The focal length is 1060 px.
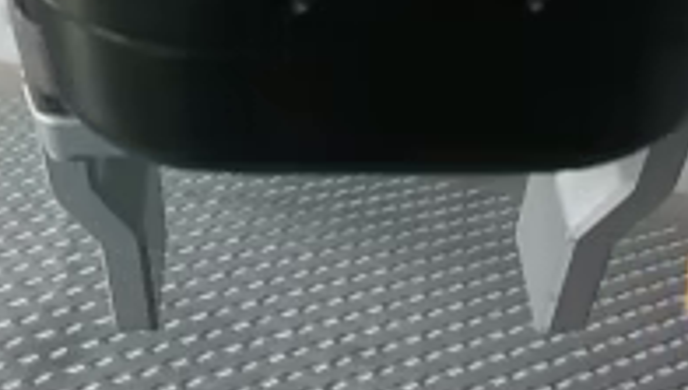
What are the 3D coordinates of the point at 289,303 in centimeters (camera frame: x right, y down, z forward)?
(-2.6, 5.3, 51.6)

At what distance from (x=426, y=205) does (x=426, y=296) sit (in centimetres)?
11.1

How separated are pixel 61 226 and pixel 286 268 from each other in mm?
119

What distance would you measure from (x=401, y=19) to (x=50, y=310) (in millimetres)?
419

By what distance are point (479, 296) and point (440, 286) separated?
0.020 m

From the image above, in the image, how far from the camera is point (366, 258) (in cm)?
57.3

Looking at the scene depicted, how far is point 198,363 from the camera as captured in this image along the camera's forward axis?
45.8 centimetres

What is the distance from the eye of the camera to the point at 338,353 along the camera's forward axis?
485mm

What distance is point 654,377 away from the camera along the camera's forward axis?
1.690 ft

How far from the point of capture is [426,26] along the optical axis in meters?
0.084

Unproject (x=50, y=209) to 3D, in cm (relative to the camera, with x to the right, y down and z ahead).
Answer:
(-15.6, 0.7, 56.0)

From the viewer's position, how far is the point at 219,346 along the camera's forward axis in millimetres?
473

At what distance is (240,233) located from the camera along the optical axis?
0.573 metres

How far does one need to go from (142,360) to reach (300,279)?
0.112 meters

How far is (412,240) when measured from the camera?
1.969ft

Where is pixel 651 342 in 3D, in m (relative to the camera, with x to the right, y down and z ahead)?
(0.153, 0.074, 0.545)

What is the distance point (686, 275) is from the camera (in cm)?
61.9
